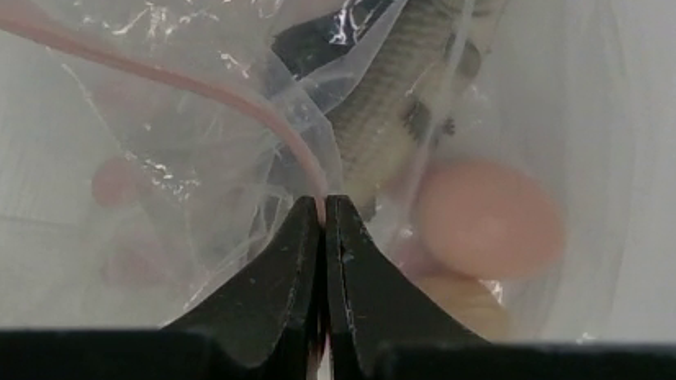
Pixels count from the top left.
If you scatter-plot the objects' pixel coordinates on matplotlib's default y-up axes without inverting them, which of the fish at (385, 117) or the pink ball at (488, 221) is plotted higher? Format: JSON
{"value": "the pink ball"}
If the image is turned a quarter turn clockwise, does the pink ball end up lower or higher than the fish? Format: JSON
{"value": "lower"}
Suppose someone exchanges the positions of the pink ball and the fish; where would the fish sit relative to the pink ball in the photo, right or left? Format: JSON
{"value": "right"}
